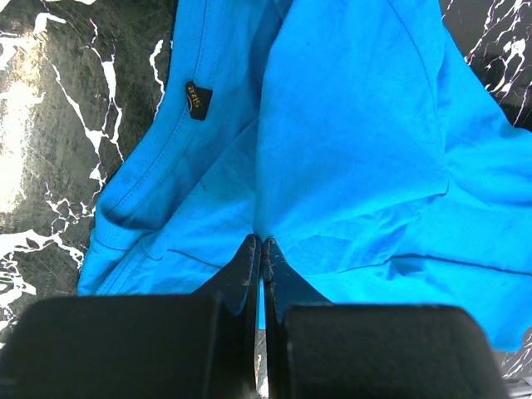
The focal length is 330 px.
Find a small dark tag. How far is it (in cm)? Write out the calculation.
Location: (198, 96)
Edge pixels: (191, 117), (199, 87)
Span in the image = √((199 − 191)² + (117 − 87)²) = 31 px
True span ≈ 1.6 cm
Distance = focal length × true span / span in the image = 330 × 1.6 / 31 = 17.0 cm
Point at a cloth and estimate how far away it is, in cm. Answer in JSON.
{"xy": [352, 143], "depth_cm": 19.2}
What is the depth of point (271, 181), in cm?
16.7
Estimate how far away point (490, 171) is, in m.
0.285
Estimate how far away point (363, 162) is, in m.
0.197
